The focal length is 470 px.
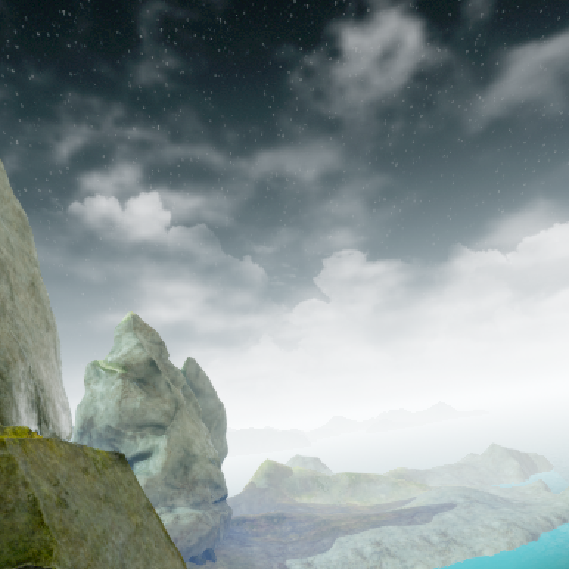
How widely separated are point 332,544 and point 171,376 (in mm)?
29805

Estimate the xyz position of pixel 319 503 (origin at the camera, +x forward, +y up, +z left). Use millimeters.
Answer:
(70742, -35147, -5650)

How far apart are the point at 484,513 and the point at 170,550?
2142 inches

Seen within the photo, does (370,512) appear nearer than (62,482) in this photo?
No

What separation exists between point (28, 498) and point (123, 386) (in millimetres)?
53454

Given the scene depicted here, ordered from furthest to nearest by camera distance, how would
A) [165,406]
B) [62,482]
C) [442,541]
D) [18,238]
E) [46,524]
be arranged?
[165,406] > [442,541] > [18,238] > [62,482] > [46,524]

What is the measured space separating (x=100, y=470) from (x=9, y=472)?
1.80 metres

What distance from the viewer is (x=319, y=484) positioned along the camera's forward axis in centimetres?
7549

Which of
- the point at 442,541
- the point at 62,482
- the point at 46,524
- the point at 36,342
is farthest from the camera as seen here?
the point at 442,541

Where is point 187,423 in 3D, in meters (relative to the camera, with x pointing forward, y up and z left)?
(57.21, -17.35, 11.38)

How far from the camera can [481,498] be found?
55512mm

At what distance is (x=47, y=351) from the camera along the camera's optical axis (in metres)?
14.3

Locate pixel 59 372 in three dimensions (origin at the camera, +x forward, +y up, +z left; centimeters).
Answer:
(1499, -282, 668)

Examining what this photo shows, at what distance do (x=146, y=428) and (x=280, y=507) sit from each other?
22.9 m

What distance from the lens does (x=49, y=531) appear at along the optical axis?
267 inches

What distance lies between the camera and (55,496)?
7.39m

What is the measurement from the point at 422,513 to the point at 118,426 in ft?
123

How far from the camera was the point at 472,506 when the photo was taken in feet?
175

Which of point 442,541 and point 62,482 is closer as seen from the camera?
point 62,482

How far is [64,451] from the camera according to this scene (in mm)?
8335

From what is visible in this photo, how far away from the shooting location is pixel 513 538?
4455 cm

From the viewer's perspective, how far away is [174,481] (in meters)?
50.6

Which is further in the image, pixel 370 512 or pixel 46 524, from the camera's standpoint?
pixel 370 512
